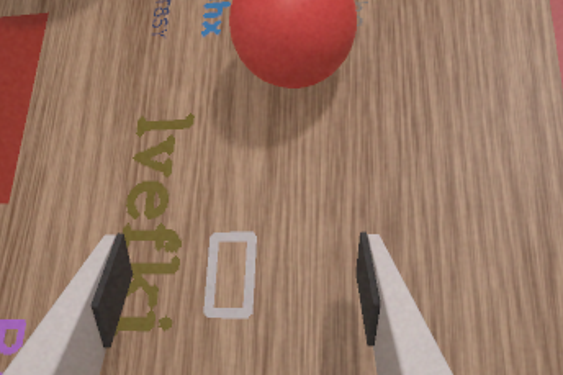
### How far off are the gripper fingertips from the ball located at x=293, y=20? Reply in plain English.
Distance is 6.6 centimeters.

